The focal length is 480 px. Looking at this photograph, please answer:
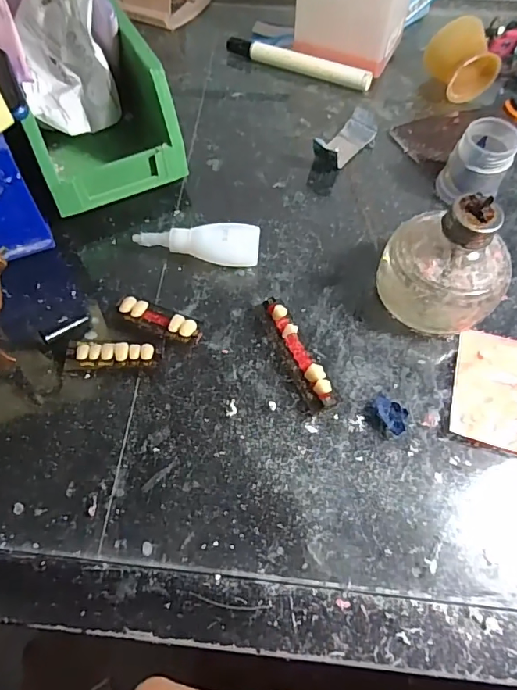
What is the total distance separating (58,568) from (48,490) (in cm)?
4.2

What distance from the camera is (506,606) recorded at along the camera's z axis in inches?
9.52

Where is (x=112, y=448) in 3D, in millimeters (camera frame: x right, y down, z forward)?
(-86, 61, 276)

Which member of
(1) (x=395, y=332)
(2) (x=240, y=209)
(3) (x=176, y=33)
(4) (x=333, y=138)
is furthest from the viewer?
(3) (x=176, y=33)

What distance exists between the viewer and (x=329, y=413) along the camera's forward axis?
0.947ft

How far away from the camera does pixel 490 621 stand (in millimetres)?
239

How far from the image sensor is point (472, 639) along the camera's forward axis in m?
0.24

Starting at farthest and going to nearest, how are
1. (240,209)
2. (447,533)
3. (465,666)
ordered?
(240,209) → (447,533) → (465,666)

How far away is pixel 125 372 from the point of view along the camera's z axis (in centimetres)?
29.6

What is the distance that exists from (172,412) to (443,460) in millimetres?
160

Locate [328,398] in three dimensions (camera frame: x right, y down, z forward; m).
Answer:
(0.041, 0.032, 0.287)

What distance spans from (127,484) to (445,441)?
0.18m

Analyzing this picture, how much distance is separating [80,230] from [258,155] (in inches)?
6.36

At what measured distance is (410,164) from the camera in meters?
0.40

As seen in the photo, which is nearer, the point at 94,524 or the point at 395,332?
the point at 94,524

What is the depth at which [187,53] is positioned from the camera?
0.47 m

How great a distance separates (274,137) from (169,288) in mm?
180

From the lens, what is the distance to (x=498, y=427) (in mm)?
286

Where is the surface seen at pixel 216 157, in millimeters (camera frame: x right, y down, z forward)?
(-36, -158, 404)

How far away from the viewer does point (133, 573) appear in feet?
0.80

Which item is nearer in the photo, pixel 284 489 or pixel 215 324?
pixel 284 489

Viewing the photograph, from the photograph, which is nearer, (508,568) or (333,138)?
(508,568)

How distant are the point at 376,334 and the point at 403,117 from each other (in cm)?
23.0
